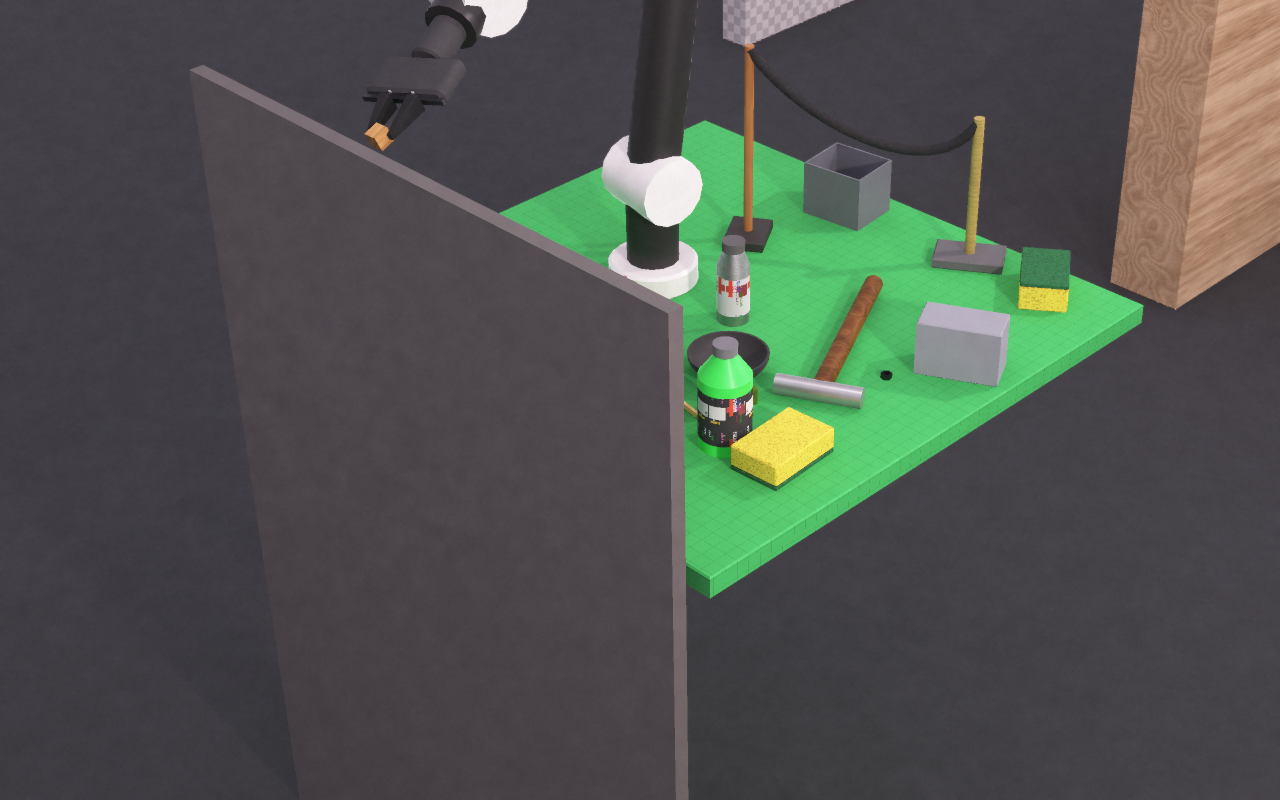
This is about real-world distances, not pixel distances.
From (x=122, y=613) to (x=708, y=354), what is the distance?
1421mm

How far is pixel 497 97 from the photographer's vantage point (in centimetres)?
527.3

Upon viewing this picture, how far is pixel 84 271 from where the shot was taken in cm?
456.6

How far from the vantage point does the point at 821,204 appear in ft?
9.588

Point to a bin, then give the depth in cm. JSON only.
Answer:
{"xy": [847, 186], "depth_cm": 287.7}

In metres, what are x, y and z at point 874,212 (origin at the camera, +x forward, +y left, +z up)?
(2.921, -0.330, 0.264)

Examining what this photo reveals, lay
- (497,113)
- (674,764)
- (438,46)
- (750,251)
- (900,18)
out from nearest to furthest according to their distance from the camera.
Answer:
(674,764) < (438,46) < (750,251) < (497,113) < (900,18)

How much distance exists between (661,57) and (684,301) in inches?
13.20

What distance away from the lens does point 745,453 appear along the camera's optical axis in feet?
7.860

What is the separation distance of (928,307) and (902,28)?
10.341 feet

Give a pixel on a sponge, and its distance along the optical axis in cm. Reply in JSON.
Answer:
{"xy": [1044, 279], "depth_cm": 269.9}

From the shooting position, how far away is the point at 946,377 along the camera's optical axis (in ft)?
8.455

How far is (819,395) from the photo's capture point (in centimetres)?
252.6

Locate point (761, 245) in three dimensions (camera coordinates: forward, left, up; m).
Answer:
(2.847, -0.166, 0.212)

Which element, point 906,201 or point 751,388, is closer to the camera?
point 751,388

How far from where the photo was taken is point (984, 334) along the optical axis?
2.526 metres

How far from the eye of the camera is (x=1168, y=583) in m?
3.574

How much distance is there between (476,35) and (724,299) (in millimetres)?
463

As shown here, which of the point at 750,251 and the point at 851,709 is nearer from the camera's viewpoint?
the point at 750,251
